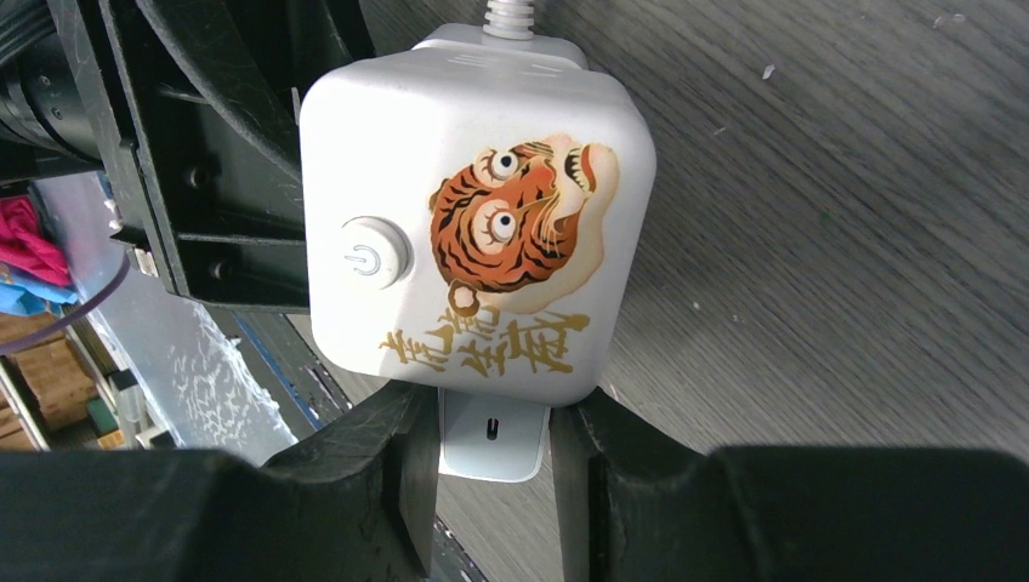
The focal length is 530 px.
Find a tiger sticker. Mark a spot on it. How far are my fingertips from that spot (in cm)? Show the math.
Where the fingertips would meet: pixel (497, 361), depth ≈ 14.9 cm
Tiger sticker: pixel (519, 206), depth ≈ 8.1 cm
Forward = object depth - fingertip depth = 8.1 - 14.9 = -6.8 cm
Right of the fingertips ≈ 0.5 cm
Down from the fingertips ≈ -3.2 cm
Distance = √(forward² + right² + down²) = √((-6.8)² + 0.5² + (-3.2)²) = 7.5 cm
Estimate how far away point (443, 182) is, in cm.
8.1
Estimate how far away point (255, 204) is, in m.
0.150
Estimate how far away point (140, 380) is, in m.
0.743
